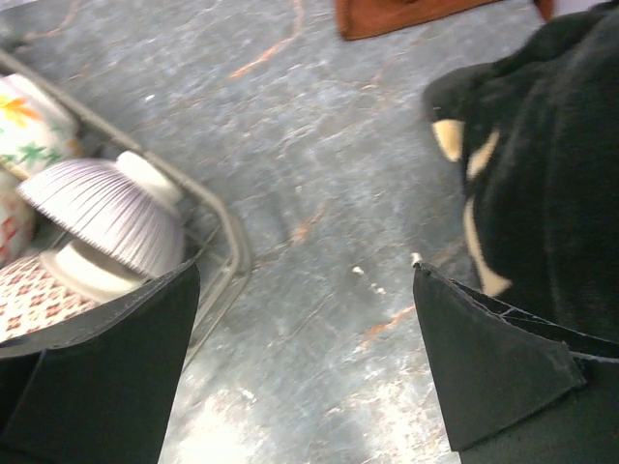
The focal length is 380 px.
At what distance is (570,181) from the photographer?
5.48 inches

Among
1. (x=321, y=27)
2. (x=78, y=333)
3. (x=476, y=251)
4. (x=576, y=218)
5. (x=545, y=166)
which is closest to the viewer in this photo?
(x=78, y=333)

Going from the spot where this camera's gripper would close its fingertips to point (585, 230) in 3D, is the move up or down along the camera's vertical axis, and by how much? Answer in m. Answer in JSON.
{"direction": "up", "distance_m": 0.018}

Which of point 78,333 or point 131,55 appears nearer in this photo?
point 78,333

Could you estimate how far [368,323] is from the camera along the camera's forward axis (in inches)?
11.64

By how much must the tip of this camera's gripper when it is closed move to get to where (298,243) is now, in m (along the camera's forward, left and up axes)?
(0.166, 0.007, 0.009)

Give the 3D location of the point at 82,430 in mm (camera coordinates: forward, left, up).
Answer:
(74, 45, -39)

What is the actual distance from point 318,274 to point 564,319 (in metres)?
0.19

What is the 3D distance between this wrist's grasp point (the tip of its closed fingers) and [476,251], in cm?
11.8

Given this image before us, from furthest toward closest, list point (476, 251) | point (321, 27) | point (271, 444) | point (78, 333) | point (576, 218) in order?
point (321, 27) → point (271, 444) → point (476, 251) → point (576, 218) → point (78, 333)

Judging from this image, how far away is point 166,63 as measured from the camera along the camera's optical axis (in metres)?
0.37

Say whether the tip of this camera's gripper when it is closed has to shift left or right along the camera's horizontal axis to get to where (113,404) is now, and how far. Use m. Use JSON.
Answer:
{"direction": "left", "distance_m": 0.042}

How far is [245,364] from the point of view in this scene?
296mm

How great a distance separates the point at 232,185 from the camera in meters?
0.33

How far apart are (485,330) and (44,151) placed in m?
0.30

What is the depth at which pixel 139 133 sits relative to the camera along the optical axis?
35.3cm

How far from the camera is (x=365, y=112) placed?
338 millimetres

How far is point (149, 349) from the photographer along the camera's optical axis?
0.339 feet

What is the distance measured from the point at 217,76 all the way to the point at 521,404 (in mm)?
364

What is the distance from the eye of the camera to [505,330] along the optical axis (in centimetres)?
8.3

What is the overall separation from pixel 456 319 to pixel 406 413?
205 millimetres

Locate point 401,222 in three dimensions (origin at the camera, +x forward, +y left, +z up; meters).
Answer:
(0.312, -0.076, 0.009)

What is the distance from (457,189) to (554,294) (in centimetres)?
18.1

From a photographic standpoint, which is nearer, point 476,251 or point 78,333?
point 78,333

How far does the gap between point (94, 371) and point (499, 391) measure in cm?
8.7

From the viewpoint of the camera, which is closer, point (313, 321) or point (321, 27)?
point (313, 321)

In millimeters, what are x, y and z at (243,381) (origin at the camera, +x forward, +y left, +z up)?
(293, 51, -116)
